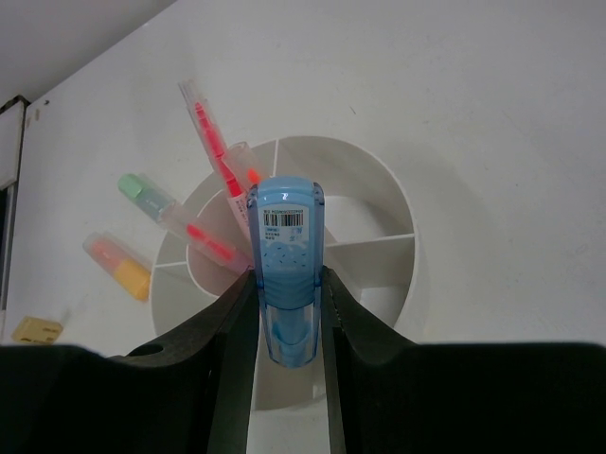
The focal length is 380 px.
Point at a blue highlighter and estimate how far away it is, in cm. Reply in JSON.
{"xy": [287, 255], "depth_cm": 13.1}
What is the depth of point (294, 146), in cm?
22.0
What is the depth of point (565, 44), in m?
0.281
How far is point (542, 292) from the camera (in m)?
0.218
